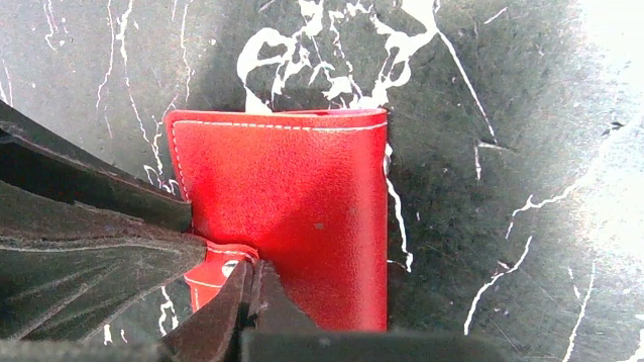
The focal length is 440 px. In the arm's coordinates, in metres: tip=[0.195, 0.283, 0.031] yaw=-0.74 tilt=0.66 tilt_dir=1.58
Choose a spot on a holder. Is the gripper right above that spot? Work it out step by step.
Holder: at (293, 194)
Where the gripper would land: (280, 246)
Gap right in the picture: about 0.012 m
Gap up in the picture: about 0.028 m
Picture right, in the arm's axes = (cos(yaw), sin(yaw)) = (cos(-0.74), sin(-0.74)) = (0.738, -0.674)
Picture up, in the arm's axes = (-sin(yaw), cos(yaw)) = (0.674, 0.738)
Move = gap right * picture right + gap up * picture up = 0.012 * (0.738, -0.674) + 0.028 * (0.674, 0.738) = (0.028, 0.013) m
Goal = tip + move = (0.195, 0.283) + (0.028, 0.013) = (0.223, 0.296) m
Length of the move = sqrt(0.028^2 + 0.013^2) = 0.031 m
Lined up (within 0.02 m)? 0.031 >= 0.02, so no
